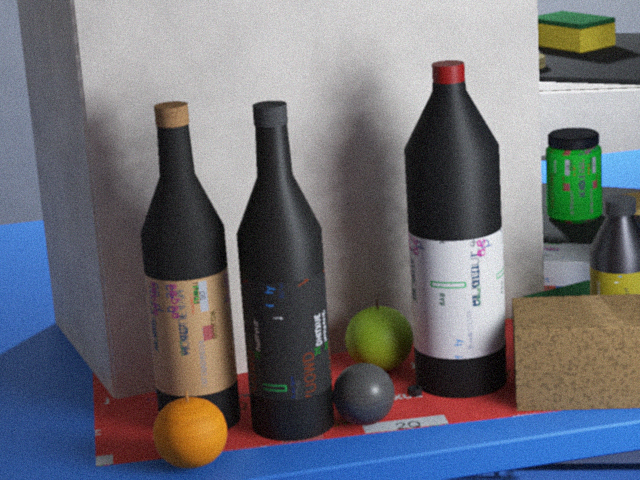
Q: What's the distance to pixel x=76, y=94 from the camera position (m)? Number only.
A: 1.50
Q: Would you say the jar at x=574, y=175 or pixel x=74, y=361 is farther from the camera?
A: jar at x=574, y=175
Q: Depth reading at the ball at x=363, y=394 (m)? Number only.
A: 1.44
Q: Distance between the ball at x=363, y=394 and the jar at x=574, y=175 please
I need it in m. Number only.
A: 0.64
Q: depth of the bottle at x=283, y=293
I need it in m. Number only.
A: 1.41
Q: Say whether pixel x=185, y=399 sits closer to the lens than pixel x=67, y=300 does. Reply YES or NO.
A: YES
